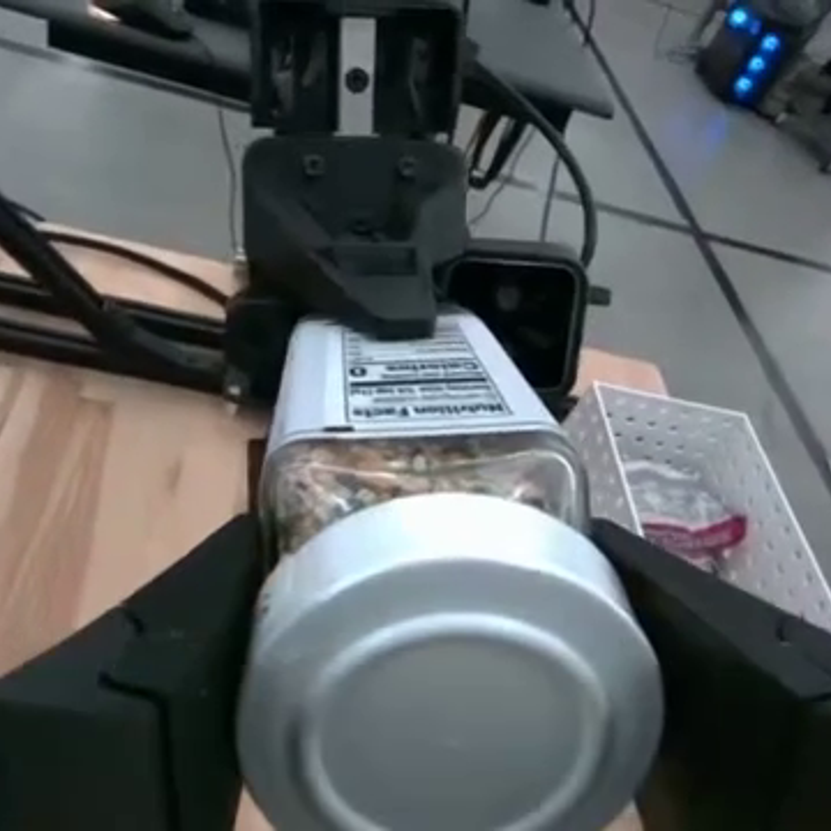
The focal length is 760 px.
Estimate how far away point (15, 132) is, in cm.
242.0
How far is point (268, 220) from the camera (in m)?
0.19
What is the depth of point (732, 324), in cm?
285.7
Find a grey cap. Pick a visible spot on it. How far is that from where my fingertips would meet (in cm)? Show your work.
Where the fingertips would meet: at (432, 549), depth ≈ 10.9 cm
Grey cap: at (451, 707), depth ≈ 7.3 cm
Ahead = object depth − fingertip depth = 7.3 − 10.9 = -3.6 cm
Right of the fingertips ≈ -0.2 cm
Down from the fingertips ≈ 0.9 cm
Distance = √(ahead² + right² + down²) = √((-3.6)² + (-0.2)² + 0.9²) = 3.7 cm
